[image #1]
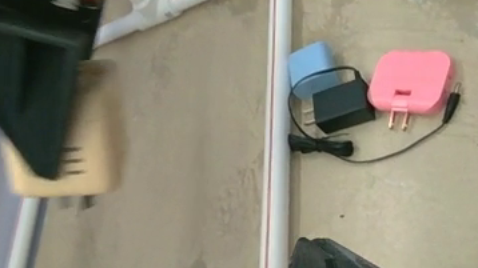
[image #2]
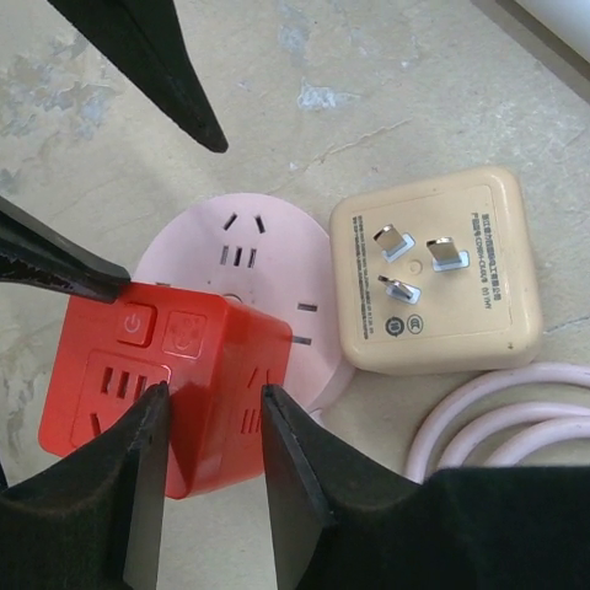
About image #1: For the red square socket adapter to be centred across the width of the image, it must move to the left.
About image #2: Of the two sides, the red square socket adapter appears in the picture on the left.
